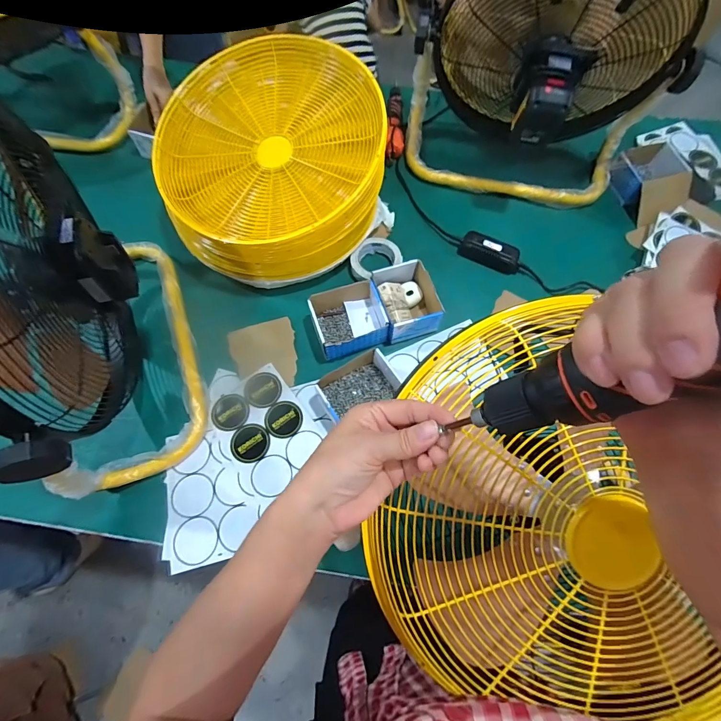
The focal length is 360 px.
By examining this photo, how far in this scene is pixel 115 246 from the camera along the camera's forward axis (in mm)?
507

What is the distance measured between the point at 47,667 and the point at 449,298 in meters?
1.493

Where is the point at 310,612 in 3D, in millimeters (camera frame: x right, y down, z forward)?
(-164, 823, 1181)

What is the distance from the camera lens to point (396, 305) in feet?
2.269

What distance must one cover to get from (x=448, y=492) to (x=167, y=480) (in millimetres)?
483

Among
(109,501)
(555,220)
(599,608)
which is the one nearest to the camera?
(599,608)

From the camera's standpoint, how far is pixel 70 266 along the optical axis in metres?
0.424

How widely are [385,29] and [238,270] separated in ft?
7.417

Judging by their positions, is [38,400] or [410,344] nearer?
[38,400]

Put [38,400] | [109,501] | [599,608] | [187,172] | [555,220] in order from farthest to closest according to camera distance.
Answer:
[555,220] → [187,172] → [109,501] → [38,400] → [599,608]

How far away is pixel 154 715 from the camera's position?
25.4 centimetres

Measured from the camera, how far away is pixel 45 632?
117.7 cm

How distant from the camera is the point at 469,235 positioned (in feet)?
2.609

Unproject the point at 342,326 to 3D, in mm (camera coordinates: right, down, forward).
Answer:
(-36, -69, 726)

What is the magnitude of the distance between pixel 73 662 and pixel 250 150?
4.888ft

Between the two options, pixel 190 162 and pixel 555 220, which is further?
pixel 555 220

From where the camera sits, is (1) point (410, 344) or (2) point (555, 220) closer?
(1) point (410, 344)

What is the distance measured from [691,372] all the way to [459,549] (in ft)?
1.056

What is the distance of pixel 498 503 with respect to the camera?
38.7cm

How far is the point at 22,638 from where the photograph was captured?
1.173 metres

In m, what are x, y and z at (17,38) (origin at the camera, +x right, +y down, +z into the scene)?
(-0.730, -0.685, 0.768)

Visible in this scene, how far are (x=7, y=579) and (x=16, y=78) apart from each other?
1.320 m

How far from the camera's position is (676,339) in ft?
0.433
